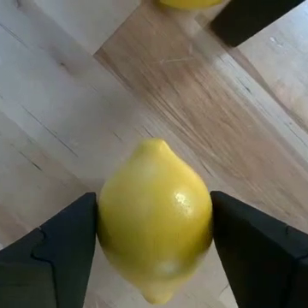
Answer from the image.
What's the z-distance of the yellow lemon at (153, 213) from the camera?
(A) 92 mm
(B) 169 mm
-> (A)
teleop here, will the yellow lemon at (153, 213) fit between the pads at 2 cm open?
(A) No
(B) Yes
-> (A)
